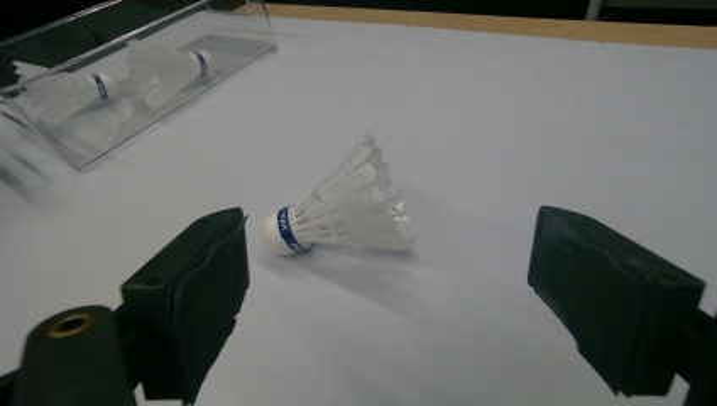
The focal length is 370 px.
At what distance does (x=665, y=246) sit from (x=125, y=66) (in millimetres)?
413

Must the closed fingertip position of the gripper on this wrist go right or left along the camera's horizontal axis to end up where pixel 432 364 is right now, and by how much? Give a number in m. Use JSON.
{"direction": "right", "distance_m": 0.023}

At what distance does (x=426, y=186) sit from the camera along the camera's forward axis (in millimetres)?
234

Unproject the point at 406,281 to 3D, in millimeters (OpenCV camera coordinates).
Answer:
(25, 40, 187)

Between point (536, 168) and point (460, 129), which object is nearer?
point (536, 168)

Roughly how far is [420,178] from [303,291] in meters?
0.104

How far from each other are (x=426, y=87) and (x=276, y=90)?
0.146 meters

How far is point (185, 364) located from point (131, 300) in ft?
0.049

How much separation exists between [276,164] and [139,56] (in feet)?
0.573

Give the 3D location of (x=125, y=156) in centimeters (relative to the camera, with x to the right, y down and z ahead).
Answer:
(-20.1, -4.0, 31.7)

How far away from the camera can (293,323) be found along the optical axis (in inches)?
7.08

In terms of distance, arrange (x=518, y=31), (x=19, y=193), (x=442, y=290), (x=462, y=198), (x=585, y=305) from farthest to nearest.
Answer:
1. (x=518, y=31)
2. (x=19, y=193)
3. (x=462, y=198)
4. (x=442, y=290)
5. (x=585, y=305)

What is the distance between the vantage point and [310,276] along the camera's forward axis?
19.8 centimetres

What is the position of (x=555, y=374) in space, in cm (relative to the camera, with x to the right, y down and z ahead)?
(8.0, 6.9, 14.7)

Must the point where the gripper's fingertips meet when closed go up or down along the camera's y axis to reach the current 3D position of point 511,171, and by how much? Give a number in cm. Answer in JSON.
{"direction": "up", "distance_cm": 2.6}

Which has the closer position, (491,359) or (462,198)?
(491,359)

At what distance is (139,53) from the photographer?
0.321 metres

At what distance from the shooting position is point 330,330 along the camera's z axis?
17.5 centimetres

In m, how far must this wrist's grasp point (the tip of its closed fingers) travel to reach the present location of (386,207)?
0.053

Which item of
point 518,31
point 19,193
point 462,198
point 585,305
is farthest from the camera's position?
point 518,31

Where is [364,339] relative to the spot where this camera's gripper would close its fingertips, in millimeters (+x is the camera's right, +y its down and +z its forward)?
(-6, 56, 57)

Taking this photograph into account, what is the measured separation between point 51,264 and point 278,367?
0.179 metres

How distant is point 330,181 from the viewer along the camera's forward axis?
0.183 meters

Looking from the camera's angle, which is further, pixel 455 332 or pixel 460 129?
pixel 460 129

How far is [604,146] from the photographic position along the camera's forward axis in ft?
0.776

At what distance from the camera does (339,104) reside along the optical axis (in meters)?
0.323

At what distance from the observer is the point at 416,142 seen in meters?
0.267
